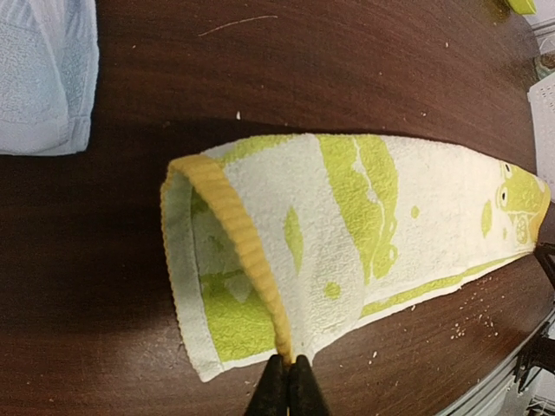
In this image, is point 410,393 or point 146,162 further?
point 410,393

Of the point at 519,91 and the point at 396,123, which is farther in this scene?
the point at 519,91

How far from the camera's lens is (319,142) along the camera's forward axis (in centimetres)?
15.5

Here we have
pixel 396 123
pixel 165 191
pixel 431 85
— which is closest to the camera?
pixel 165 191

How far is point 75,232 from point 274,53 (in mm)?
150

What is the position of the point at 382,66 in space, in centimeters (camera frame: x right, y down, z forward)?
(7.6, -11.6, 19.7)

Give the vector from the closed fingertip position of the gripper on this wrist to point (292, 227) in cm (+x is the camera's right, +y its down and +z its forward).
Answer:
(0.3, -4.8, 4.7)

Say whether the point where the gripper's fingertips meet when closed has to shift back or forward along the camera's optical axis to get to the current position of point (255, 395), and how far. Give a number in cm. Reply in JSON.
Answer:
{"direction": "back", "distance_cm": 2.6}

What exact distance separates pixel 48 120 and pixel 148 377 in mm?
139

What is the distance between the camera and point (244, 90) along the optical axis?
0.152 metres

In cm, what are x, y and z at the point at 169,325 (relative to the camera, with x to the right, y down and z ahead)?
(-6.0, 5.7, 13.8)

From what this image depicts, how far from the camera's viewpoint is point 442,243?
0.214 meters

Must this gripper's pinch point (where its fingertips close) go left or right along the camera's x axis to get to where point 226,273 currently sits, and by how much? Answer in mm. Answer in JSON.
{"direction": "left", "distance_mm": 29}

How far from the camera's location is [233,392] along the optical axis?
0.153m

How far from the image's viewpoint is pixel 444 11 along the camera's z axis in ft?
0.803

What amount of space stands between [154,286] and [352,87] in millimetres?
174

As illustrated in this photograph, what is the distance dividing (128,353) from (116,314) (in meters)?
0.023

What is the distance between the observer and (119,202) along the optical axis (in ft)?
0.416

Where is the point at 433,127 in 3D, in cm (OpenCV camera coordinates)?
(12.8, -7.7, 22.3)

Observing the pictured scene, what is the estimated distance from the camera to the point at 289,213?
140mm

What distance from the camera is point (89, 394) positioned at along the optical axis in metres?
0.116

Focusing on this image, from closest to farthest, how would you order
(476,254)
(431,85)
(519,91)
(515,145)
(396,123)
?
(396,123), (431,85), (476,254), (515,145), (519,91)

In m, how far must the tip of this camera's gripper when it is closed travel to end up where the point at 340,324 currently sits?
0.078

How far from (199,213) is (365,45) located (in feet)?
0.570

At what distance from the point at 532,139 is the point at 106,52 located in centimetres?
56.7

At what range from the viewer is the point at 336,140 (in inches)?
6.38

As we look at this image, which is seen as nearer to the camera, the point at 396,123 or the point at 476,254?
the point at 396,123
